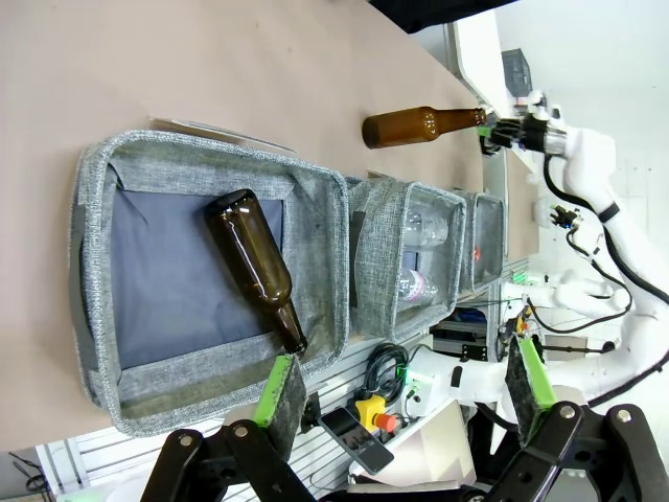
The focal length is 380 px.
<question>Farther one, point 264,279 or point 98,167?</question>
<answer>Point 264,279.</answer>
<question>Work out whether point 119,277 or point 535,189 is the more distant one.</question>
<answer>Point 535,189.</answer>
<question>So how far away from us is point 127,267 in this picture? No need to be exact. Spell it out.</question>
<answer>Three hundred one millimetres.</answer>
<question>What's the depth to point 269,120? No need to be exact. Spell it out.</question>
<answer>Four hundred twenty-nine millimetres.</answer>
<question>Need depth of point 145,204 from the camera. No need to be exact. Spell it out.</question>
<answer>Three hundred ten millimetres.</answer>
